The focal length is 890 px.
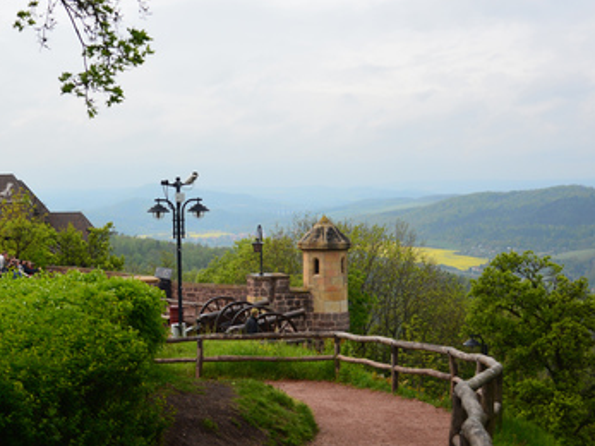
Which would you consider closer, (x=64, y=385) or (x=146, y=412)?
(x=64, y=385)

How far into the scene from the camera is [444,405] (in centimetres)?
1346

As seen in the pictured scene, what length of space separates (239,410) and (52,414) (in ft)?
14.1

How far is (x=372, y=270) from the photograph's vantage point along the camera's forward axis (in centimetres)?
5643

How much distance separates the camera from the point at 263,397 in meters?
12.0

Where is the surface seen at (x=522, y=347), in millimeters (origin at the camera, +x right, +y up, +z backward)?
(7036, -3910, -29044)

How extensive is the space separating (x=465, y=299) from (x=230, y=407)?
4631 cm

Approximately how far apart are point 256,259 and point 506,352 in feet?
105

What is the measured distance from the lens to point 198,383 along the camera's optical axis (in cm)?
1220

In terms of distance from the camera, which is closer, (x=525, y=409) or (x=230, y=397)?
(x=230, y=397)

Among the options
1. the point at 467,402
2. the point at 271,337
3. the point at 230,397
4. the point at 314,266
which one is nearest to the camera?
the point at 467,402

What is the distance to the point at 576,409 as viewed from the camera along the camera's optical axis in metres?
28.2

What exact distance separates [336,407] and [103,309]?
485cm

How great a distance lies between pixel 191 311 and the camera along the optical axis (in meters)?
25.8

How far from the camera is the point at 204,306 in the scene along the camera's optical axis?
2371 centimetres

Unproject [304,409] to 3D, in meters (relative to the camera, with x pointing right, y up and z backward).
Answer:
(0.08, -2.52, -12.22)

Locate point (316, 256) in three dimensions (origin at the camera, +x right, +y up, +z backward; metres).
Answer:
(0.51, -0.94, -25.26)

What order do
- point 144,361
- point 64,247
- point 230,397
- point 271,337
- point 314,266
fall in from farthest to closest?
point 64,247
point 314,266
point 271,337
point 230,397
point 144,361

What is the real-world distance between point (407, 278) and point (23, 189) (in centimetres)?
2779

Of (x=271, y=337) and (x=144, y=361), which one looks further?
(x=271, y=337)

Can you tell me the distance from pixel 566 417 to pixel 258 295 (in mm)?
10716

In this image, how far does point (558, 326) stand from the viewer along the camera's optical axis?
93.3 ft

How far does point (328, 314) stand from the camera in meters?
25.2
